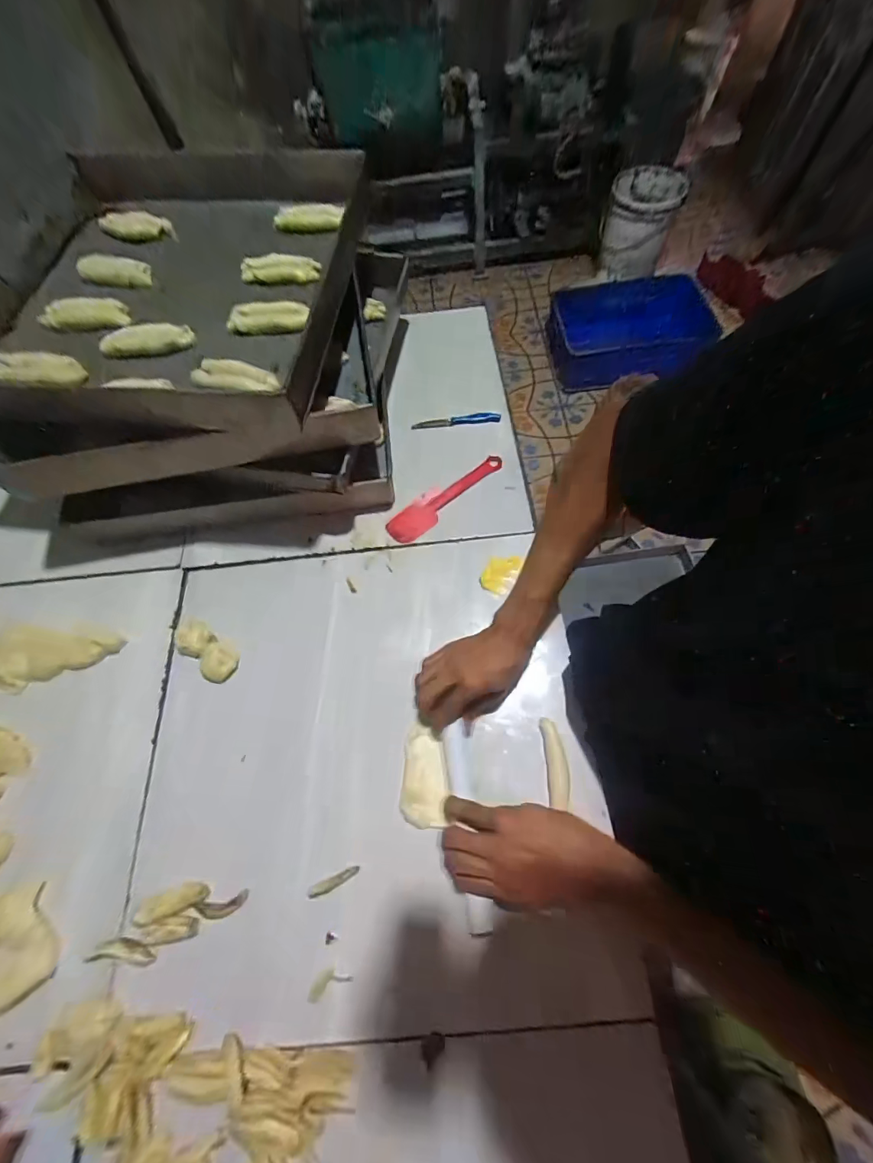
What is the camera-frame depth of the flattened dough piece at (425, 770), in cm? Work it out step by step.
Opposite edges: (428, 727), (416, 828)
Actual size across the view ≈ 11.0 cm
Apparent size = √((428 − 416)² + (828 − 727)²) = 102 px
Focal length ≈ 430 px
Depth = focal length × actual size / apparent size = 430 × 11.0 / 102 = 46.4 cm
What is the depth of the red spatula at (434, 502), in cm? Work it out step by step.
Opposite edges: (391, 539), (495, 455)
Actual size across the view ≈ 19.0 cm
Apparent size = √((495 − 391)² + (539 − 455)²) = 134 px
Depth = focal length × actual size / apparent size = 430 × 19.0 / 134 = 61.0 cm
